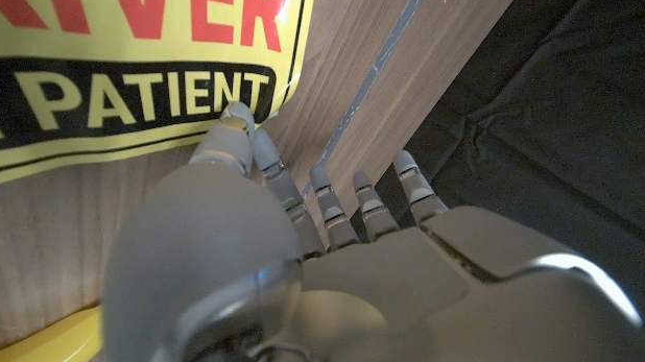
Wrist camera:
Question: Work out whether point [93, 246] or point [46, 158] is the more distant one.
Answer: point [93, 246]

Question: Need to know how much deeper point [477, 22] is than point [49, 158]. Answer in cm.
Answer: 22.9

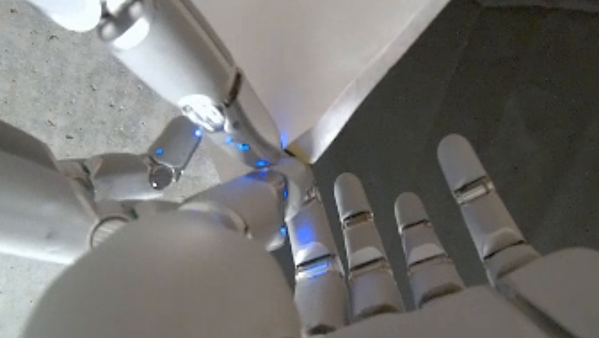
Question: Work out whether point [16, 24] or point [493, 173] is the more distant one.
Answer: point [16, 24]

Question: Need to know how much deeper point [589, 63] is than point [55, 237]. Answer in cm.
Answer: 37.1

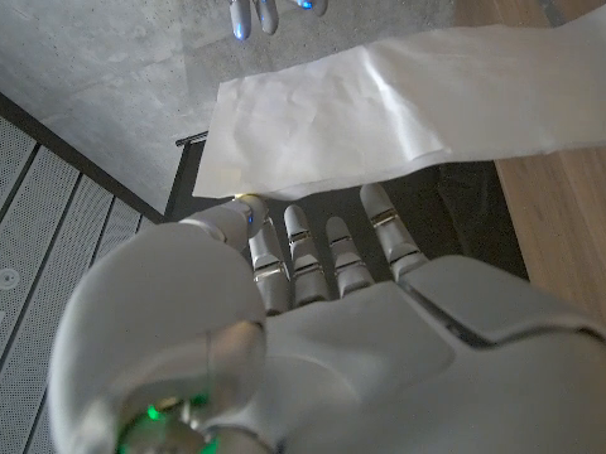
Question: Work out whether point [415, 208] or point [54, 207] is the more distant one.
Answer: point [54, 207]

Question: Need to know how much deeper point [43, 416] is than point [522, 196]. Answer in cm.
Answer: 42.6

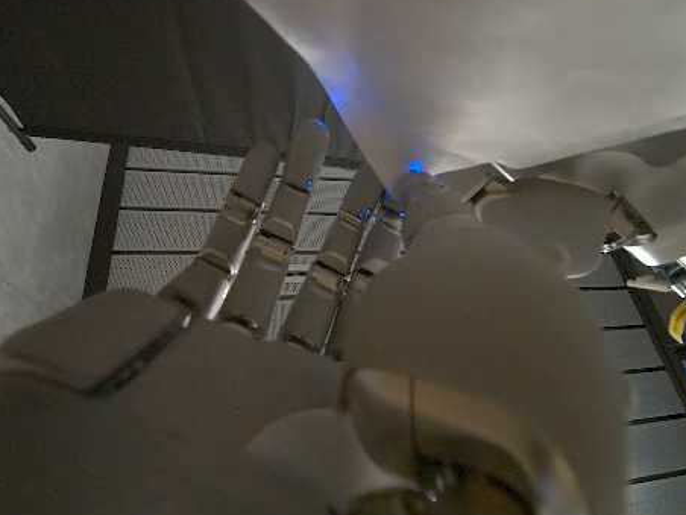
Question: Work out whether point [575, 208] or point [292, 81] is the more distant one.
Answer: point [292, 81]

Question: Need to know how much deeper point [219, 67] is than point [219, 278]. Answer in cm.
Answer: 49.8

